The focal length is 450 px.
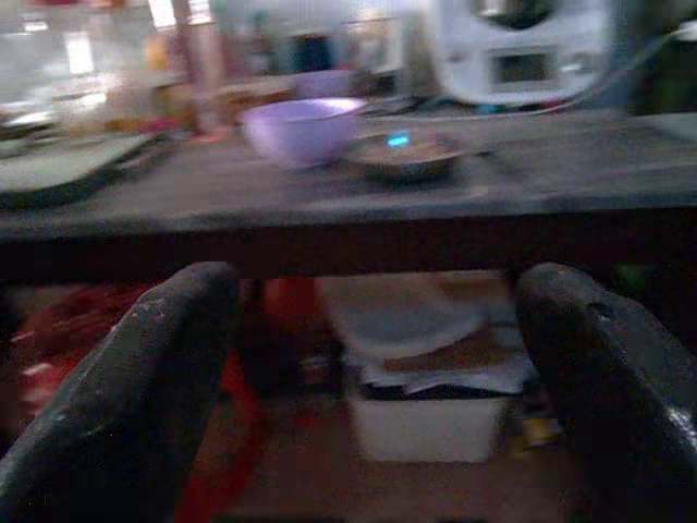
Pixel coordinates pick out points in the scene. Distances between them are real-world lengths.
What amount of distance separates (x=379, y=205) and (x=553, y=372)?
33.0cm

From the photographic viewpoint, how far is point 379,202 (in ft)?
1.36

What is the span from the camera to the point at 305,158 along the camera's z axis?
1.628ft

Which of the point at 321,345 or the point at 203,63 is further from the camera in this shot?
the point at 321,345

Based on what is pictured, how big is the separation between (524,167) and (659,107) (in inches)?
25.46

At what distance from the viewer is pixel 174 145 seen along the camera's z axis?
669 millimetres

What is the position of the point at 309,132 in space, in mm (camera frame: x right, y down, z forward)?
(-44, -139, 470)

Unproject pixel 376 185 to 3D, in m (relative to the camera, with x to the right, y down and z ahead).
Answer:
(0.025, -0.079, 0.451)

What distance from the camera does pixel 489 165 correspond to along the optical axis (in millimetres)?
490

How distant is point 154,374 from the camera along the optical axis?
0.06m

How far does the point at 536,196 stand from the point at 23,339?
2.332 ft

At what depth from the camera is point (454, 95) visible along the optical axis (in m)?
0.75

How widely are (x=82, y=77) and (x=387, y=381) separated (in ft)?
2.35

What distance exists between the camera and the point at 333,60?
3.078 ft

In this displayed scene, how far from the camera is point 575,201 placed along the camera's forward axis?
39.8 centimetres

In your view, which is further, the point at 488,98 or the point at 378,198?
the point at 488,98

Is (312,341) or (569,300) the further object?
(312,341)

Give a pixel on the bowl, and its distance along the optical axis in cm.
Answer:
(300,128), 46.5 cm
